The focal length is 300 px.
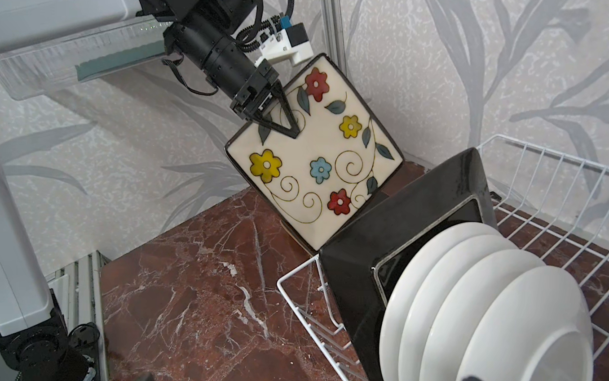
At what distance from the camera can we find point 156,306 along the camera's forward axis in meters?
0.537

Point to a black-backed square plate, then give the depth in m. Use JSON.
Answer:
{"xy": [404, 233], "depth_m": 0.284}

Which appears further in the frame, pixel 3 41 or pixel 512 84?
pixel 512 84

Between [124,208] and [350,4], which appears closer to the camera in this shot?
[124,208]

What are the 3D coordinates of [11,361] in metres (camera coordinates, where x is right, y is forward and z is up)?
(-0.361, 0.354, -0.197)

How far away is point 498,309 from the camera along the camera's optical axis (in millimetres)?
230

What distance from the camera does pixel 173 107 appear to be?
2.249 ft

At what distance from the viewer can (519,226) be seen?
0.498 m

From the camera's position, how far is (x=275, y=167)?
47.8 centimetres

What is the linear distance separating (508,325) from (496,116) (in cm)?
44.7

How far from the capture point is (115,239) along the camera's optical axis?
71.7cm

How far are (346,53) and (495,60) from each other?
1.294ft

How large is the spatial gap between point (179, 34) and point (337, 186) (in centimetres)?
29.6

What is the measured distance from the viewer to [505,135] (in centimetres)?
56.3

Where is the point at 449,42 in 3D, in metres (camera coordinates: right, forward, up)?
(0.267, 0.586, 0.253)

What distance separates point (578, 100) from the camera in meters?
0.455

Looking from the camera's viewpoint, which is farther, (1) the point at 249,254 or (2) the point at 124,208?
(2) the point at 124,208

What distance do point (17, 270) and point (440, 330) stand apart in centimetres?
45.1

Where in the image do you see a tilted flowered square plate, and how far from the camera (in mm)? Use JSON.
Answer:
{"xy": [320, 154], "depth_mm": 492}
